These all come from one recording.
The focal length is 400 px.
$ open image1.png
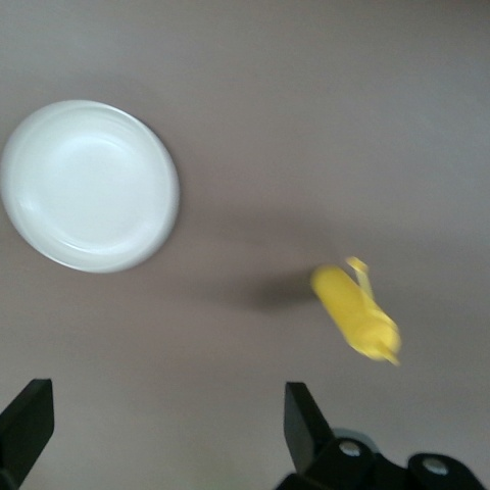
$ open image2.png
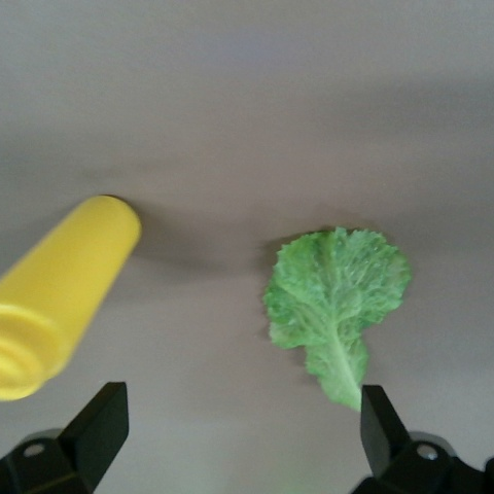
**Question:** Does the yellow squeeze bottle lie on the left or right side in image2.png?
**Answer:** left

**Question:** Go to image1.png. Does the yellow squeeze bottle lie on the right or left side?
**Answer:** right

